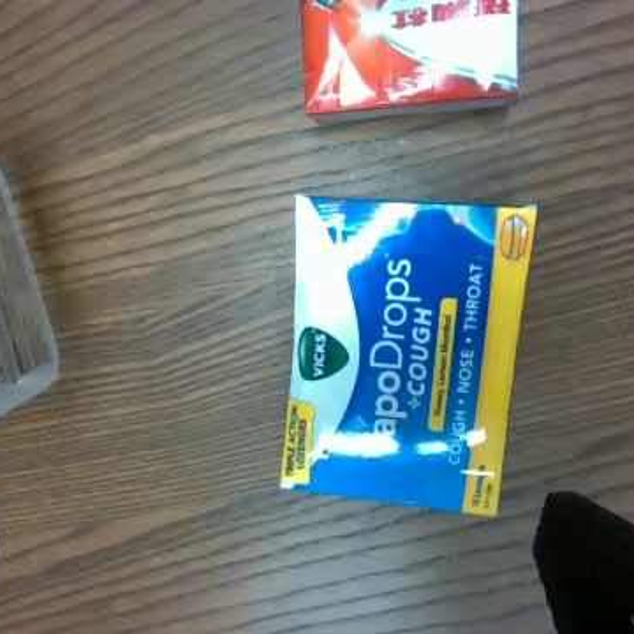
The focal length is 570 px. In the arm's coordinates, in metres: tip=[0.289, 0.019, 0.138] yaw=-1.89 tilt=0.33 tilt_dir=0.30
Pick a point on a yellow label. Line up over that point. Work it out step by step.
Yellow label: pixel (300, 414)
Spot straight below the gripper: (321, 360)
Offset right in the image ≈ -0.008 m
Offset up in the image ≈ -0.021 m
Image right, in the arm's axes = (cos(yaw), sin(yaw)) = (cos(-1.89), sin(-1.89)) = (-0.314, -0.949)
Image up, in the arm's axes = (-sin(yaw), cos(yaw)) = (0.949, -0.314)
Move = offset right * image right + offset up * image up = -0.008 * (-0.314, -0.949) + (-0.021) * (0.949, -0.314) = (-0.017, 0.014) m
Goal = tip + move = (0.289, 0.019) + (-0.017, 0.014) = (0.272, 0.033) m
Length of the move = sqrt((-0.017)^2 + 0.014^2) = 0.022 m
Already lined up (within 0.02 m)? 0.022 >= 0.02, so no
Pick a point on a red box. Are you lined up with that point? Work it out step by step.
Red box: pixel (405, 55)
Spot straight below the gripper: (321, 360)
Offset right in the image ≈ 0.026 m
Offset up in the image ≈ 0.104 m
Image right, in the arm's axes = (cos(yaw), sin(yaw)) = (cos(-1.89), sin(-1.89)) = (-0.314, -0.949)
Image up, in the arm's axes = (-sin(yaw), cos(yaw)) = (0.949, -0.314)
Move = offset right * image right + offset up * image up = 0.026 * (-0.314, -0.949) + 0.104 * (0.949, -0.314) = (0.091, -0.057) m
Goal = tip + move = (0.289, 0.019) + (0.091, -0.057) = (0.380, -0.038) m
Length of the move = sqrt(0.091^2 + (-0.057)^2) = 0.107 m
Lined up (within 0.02 m)? 0.107 >= 0.02, so no
